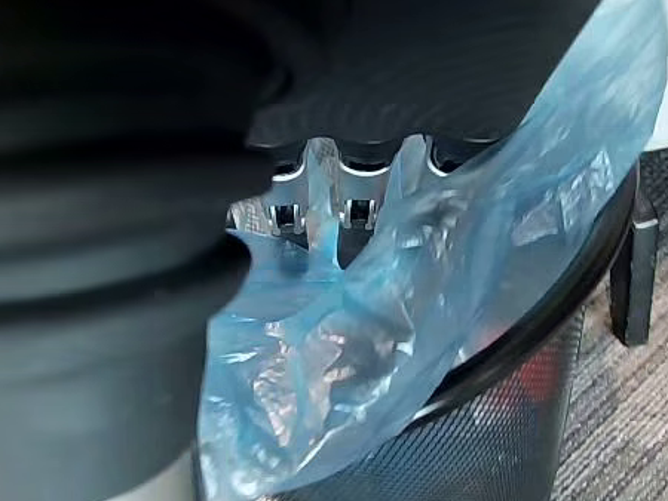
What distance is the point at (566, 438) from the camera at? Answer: approximately 30.8 cm
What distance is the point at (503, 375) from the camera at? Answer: approximately 16.4 cm
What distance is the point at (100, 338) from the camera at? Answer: approximately 5.1 cm
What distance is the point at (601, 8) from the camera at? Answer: approximately 16.9 cm
